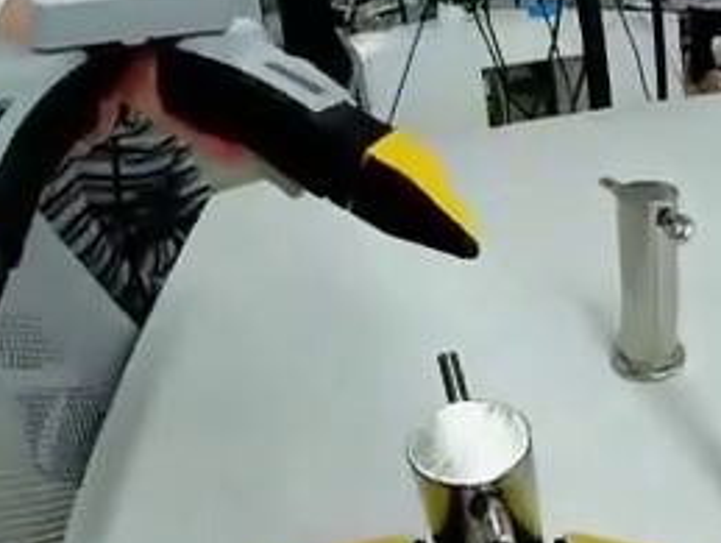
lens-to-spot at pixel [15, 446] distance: 22.2 cm
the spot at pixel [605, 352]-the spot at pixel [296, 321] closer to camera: The spot at pixel [605, 352]
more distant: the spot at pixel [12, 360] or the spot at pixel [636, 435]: The spot at pixel [12, 360]
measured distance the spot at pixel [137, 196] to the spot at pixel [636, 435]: 76.8 cm
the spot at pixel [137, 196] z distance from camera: 79.5 cm
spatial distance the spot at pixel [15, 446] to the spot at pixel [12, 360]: 4.3 cm
